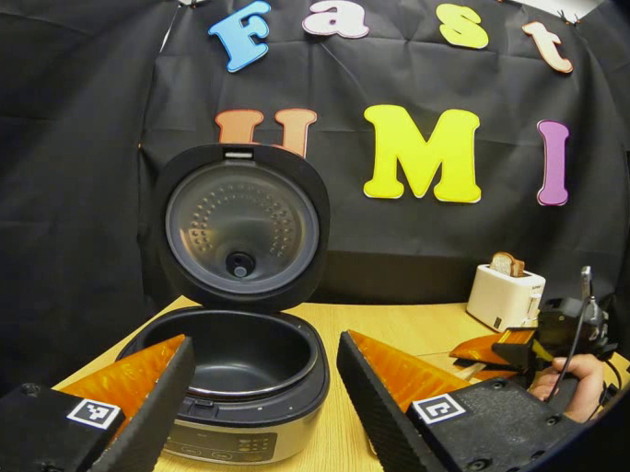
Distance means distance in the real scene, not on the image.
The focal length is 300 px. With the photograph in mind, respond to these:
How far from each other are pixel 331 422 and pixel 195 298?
0.882 ft

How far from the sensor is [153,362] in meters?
0.103

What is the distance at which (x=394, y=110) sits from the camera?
2.426 ft

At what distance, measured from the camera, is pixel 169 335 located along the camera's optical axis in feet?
0.955

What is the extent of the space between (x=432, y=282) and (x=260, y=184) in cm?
67.9

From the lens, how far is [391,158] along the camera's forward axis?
2.514 feet

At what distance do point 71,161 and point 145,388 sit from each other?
0.852m

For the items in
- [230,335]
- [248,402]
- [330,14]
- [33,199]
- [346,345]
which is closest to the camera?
[346,345]

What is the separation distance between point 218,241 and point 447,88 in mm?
800

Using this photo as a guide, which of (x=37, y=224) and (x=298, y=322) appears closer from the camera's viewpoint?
(x=298, y=322)

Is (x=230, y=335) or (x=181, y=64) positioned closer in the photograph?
(x=230, y=335)

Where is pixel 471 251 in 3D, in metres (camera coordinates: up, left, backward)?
(-0.059, -0.461, -0.770)

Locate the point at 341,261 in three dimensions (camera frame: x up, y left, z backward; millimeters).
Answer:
(-84, -76, -826)

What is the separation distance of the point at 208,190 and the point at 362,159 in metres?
0.564

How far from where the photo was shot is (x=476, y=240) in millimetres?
761

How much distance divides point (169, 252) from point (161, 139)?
69.2 centimetres

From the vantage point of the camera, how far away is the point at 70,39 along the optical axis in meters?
0.425

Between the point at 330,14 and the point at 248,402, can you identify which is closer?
the point at 248,402

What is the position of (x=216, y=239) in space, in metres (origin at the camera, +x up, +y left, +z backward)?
(-0.006, 0.121, -0.346)

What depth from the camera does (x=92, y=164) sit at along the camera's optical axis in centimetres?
65.3

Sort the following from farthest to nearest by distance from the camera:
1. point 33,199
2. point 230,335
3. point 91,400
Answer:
point 33,199, point 230,335, point 91,400

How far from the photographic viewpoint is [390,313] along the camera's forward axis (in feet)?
2.486

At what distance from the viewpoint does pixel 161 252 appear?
332mm
